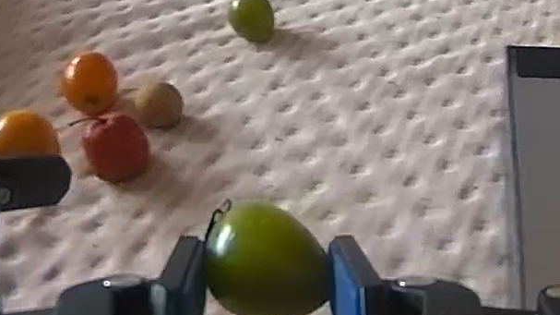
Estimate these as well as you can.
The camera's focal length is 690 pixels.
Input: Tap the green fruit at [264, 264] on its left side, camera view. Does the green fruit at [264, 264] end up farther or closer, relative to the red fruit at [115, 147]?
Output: farther
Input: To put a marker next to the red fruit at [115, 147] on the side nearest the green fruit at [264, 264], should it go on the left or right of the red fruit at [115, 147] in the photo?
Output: right
